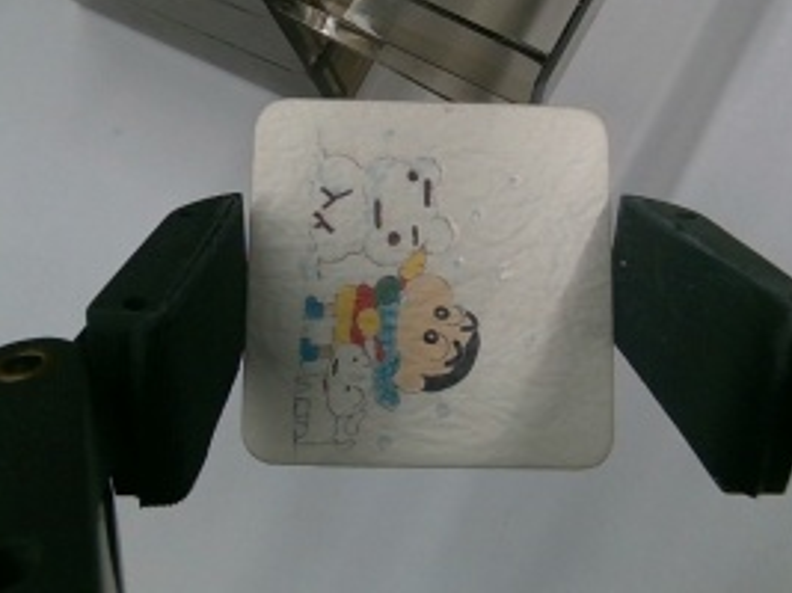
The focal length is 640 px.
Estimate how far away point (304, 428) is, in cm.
9.8
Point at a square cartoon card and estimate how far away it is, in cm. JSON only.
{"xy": [428, 348], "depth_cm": 9.9}
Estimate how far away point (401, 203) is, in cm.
10.1
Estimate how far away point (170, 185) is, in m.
0.242
